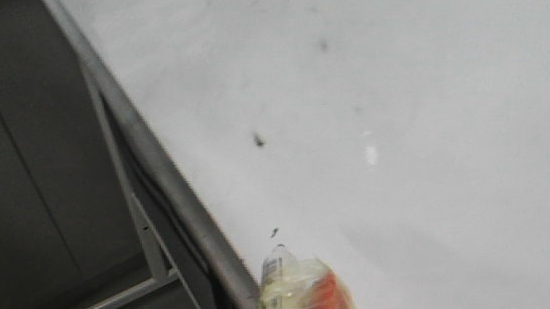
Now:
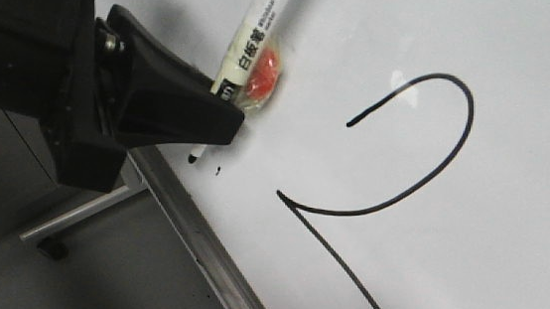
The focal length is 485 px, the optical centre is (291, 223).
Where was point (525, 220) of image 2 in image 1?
out of view
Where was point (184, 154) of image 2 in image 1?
hidden
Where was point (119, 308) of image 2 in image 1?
out of view
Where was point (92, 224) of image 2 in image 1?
out of view
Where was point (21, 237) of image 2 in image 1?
out of view
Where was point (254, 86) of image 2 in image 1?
moved
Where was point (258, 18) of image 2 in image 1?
moved
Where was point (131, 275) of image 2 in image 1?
out of view
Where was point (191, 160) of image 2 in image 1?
hidden
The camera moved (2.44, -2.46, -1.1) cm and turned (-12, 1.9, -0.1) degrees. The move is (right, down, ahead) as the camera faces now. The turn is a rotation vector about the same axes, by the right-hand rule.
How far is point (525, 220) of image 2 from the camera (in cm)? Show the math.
Same point in image 1: out of view, so can't triangulate
Depth ≈ 19.5 cm
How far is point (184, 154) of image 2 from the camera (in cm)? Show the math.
Same point in image 1: hidden, so can't triangulate
Depth ≈ 32.2 cm
